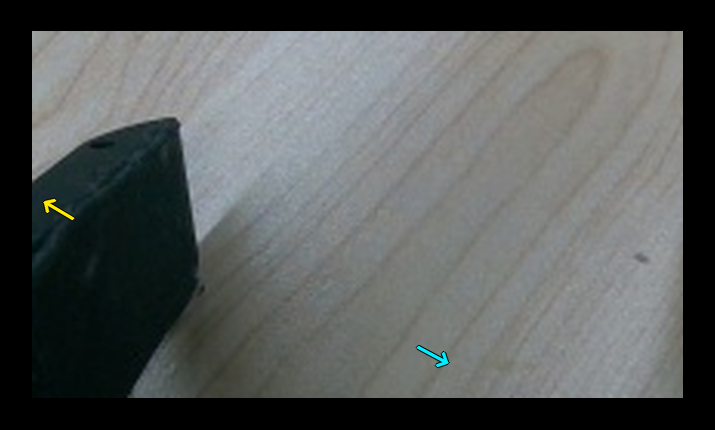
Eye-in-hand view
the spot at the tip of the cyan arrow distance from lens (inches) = 4
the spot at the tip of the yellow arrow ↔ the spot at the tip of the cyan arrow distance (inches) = 2
